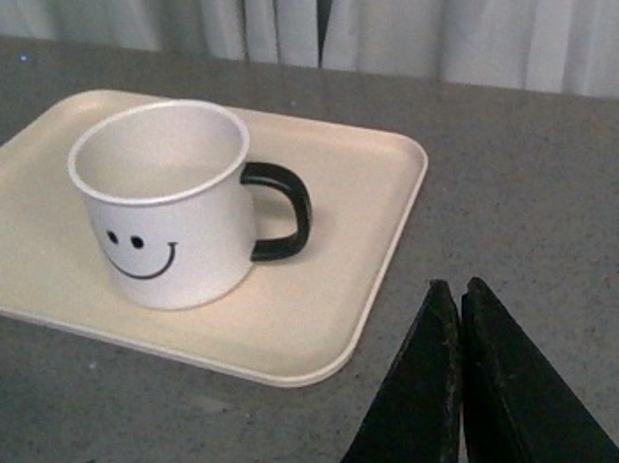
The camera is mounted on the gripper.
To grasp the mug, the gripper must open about 9.9 cm.
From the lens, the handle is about 38.6 cm away.
